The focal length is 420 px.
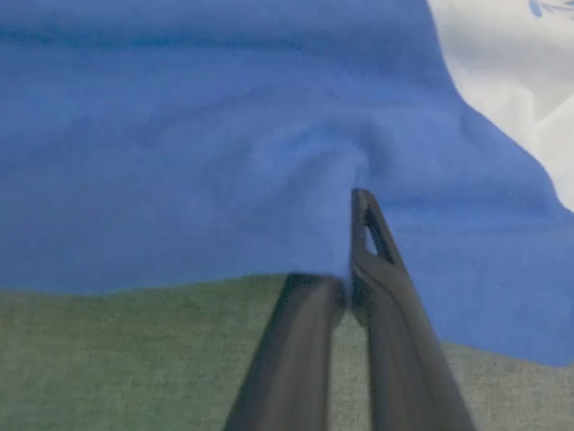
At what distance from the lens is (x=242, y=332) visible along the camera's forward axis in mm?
120

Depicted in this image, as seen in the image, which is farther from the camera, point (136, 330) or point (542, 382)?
point (542, 382)

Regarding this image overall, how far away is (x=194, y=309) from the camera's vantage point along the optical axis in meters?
0.117

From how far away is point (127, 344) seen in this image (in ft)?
0.371

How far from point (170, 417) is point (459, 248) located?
0.321 feet

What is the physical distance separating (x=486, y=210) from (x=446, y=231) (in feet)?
0.061

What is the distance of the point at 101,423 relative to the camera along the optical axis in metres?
0.112

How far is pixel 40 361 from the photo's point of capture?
0.108 meters

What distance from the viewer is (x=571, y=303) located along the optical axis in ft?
0.464

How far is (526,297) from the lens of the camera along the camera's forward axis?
139 mm

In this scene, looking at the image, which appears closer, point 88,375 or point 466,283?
point 88,375

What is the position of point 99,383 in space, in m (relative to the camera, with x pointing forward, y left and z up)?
(0.112, 0.046, -0.041)

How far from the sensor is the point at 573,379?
0.494 ft

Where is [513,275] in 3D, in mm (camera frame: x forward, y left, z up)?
(137, -77, -21)

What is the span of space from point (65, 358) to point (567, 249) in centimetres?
15.8

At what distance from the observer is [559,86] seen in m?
0.159

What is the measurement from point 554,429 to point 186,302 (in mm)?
139

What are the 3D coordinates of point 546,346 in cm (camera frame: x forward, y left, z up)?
(14.4, -9.3, -4.7)

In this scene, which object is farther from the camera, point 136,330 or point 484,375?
point 484,375

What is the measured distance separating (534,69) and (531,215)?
0.060 m
